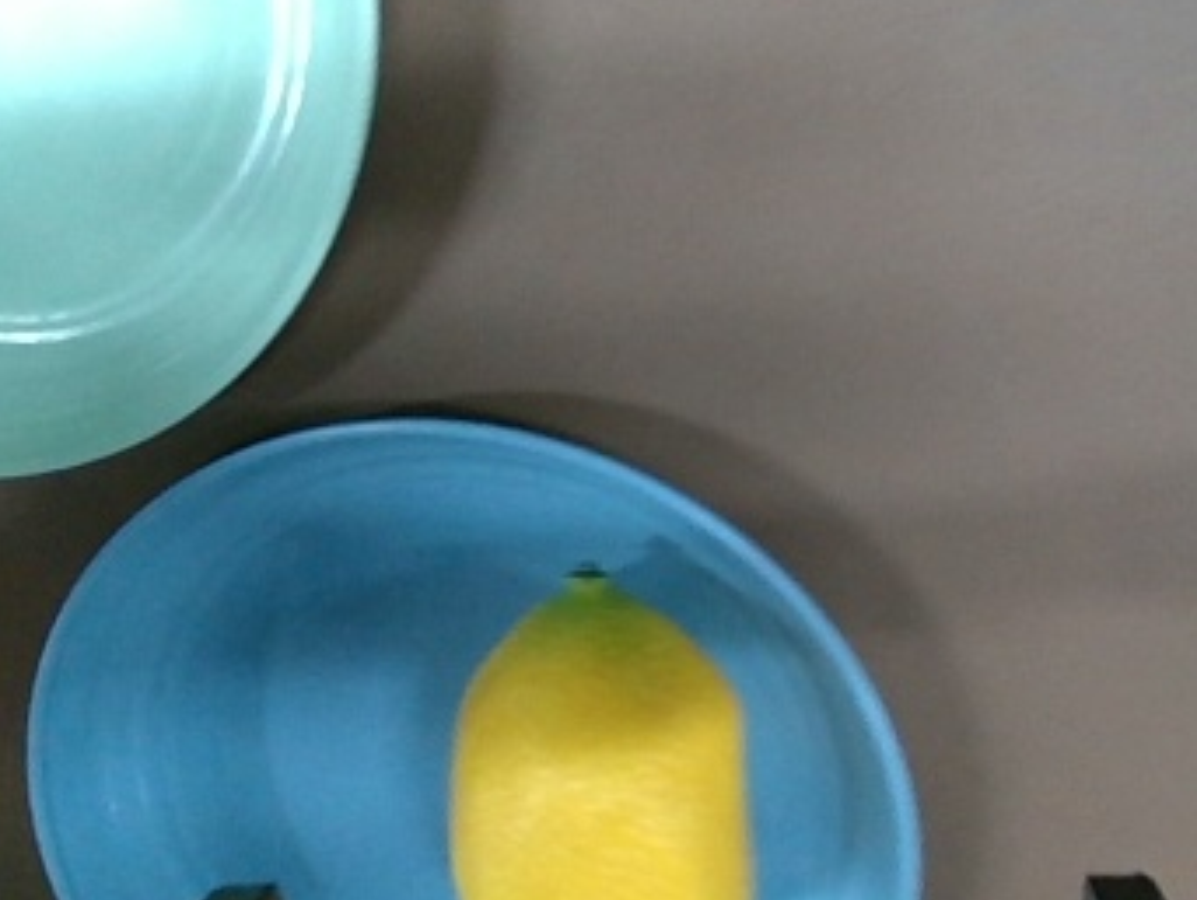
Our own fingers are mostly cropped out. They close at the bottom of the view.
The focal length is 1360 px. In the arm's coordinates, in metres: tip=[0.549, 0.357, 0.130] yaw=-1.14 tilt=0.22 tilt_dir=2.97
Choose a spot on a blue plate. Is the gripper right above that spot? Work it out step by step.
Blue plate: pixel (267, 646)
Where the gripper would land: (799, 504)
Error right in the image ≈ -0.120 m
Error up in the image ≈ -0.035 m
Image right, in the arm's axes = (cos(yaw), sin(yaw)) = (cos(-1.14), sin(-1.14)) = (0.418, -0.909)
Image up, in the arm's axes = (-sin(yaw), cos(yaw)) = (0.909, 0.418)
Move = error right * image right + error up * image up = -0.120 * (0.418, -0.909) + (-0.035) * (0.909, 0.418) = (-0.082, 0.094) m
Target = tip + move = (0.549, 0.357) + (-0.082, 0.094) = (0.467, 0.451) m
Distance to move = sqrt((-0.082)^2 + 0.094^2) = 0.125 m
Lined up (within 0.02 m)? 0.125 >= 0.02, so no
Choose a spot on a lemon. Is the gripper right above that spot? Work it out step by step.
Lemon: pixel (603, 845)
Where the gripper would land: (799, 504)
Error right in the image ≈ -0.032 m
Error up in the image ≈ -0.047 m
Image right, in the arm's axes = (cos(yaw), sin(yaw)) = (cos(-1.14), sin(-1.14)) = (0.418, -0.909)
Image up, in the arm's axes = (-sin(yaw), cos(yaw)) = (0.909, 0.418)
Move = error right * image right + error up * image up = -0.032 * (0.418, -0.909) + (-0.047) * (0.909, 0.418) = (-0.056, 0.009) m
Target = tip + move = (0.549, 0.357) + (-0.056, 0.009) = (0.493, 0.366) m
Distance to move = sqrt((-0.056)^2 + 0.009^2) = 0.057 m
Lined up (within 0.02 m)? 0.057 >= 0.02, so no
